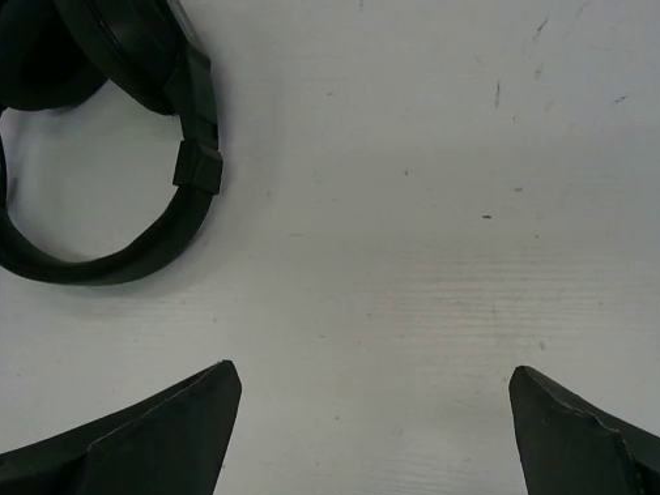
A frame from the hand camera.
Input: Do you know how far the fingertips are from the headphones?
A) 18.6 centimetres
B) 29.2 centimetres
C) 45.8 centimetres
D) 71.9 centimetres
Output: B
